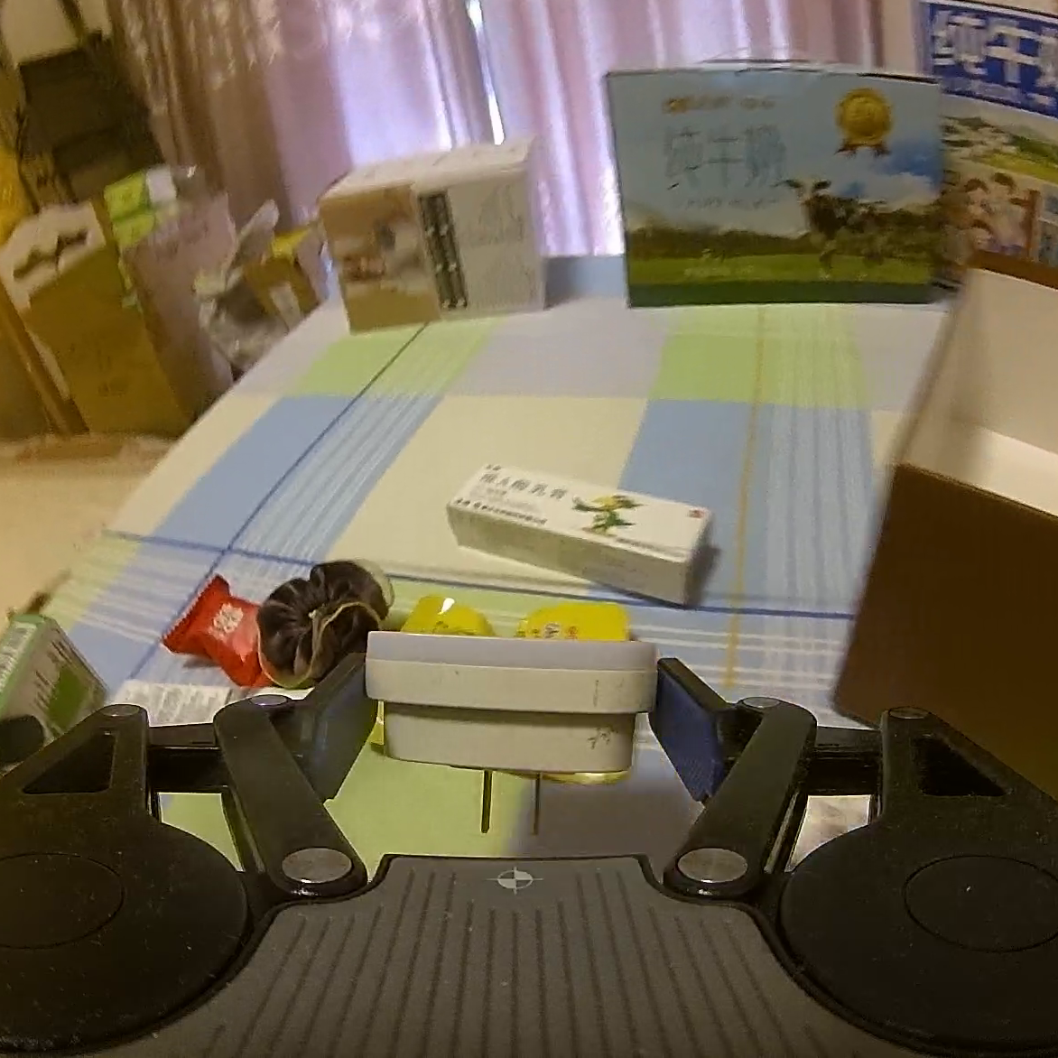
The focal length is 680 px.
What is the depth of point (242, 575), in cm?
36.2
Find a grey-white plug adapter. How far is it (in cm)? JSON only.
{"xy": [510, 697], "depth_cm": 11.8}
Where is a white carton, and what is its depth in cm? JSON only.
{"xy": [579, 531], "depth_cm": 30.9}
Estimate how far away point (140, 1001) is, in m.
0.035
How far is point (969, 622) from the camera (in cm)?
17.4
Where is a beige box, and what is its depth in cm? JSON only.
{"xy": [440, 242], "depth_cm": 53.5}
